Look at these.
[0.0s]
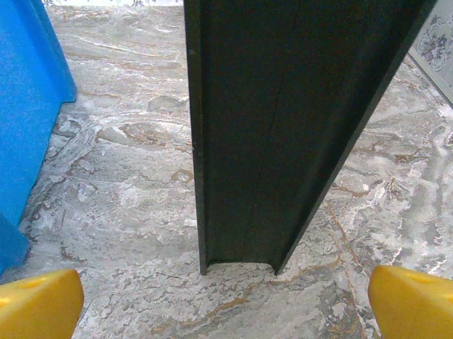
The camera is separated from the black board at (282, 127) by 8.2cm.
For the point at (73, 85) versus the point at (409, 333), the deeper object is the point at (73, 85).
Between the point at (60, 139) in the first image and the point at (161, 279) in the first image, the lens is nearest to the point at (161, 279) in the first image.
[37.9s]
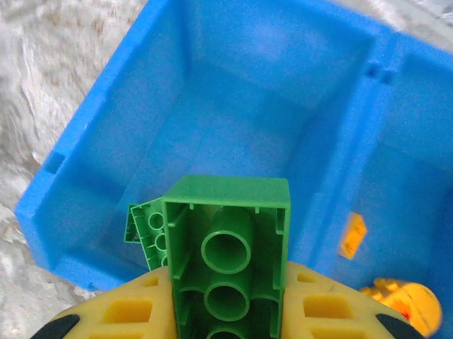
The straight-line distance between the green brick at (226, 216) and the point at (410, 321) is 23.1cm.
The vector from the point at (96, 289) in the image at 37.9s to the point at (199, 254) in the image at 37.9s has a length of 14.8cm.
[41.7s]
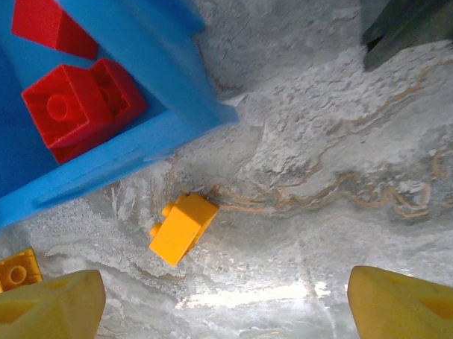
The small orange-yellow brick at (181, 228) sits 15.6cm from the camera.
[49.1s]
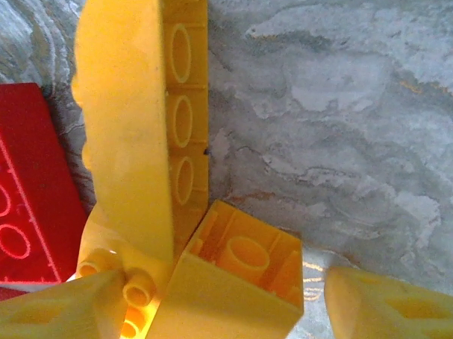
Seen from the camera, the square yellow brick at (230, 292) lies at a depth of 7.0cm.
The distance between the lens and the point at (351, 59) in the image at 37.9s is 21.4cm.
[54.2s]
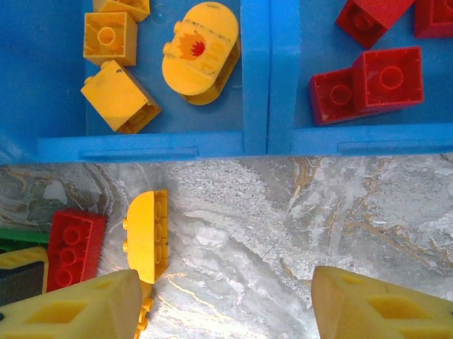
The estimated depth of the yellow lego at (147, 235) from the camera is 19.6cm.
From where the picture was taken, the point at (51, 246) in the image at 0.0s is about 16.2cm away.
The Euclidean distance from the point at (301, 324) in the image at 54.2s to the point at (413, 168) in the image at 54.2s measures 14.2cm.
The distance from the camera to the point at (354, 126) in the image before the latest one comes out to 8.1cm.
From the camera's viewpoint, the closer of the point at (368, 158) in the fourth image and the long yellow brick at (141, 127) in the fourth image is the long yellow brick at (141, 127) in the fourth image.
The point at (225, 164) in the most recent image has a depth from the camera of 22.3cm.
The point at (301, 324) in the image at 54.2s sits 21.8cm from the camera.
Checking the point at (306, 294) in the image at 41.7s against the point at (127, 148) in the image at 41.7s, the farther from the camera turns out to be the point at (306, 294) in the image at 41.7s.
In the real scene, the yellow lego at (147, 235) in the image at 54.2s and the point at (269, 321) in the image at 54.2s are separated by 11.4cm, point to point.
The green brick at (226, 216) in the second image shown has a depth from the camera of 7.6cm.
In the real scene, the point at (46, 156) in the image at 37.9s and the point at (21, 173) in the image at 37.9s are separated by 2.5cm, point to point.
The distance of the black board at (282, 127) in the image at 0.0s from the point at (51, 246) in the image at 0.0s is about 15.0cm.
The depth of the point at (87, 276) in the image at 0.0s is 15.3cm.
